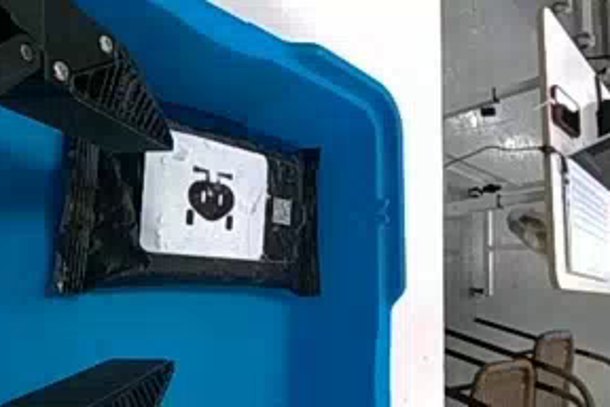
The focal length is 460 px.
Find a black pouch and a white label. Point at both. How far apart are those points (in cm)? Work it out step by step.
Black pouch: pixel (198, 213), depth ≈ 21.5 cm
White label: pixel (206, 177), depth ≈ 21.9 cm
Offset in the image plane ≈ 1.8 cm
Depth offset = 21.9 − 21.5 = 0.4 cm
Total distance = √(offset in the image plane² + depth offset²) = √(1.8² + 0.4²) = 1.8 cm
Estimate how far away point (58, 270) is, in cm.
19.1
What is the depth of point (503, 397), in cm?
137.1
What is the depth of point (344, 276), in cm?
27.2
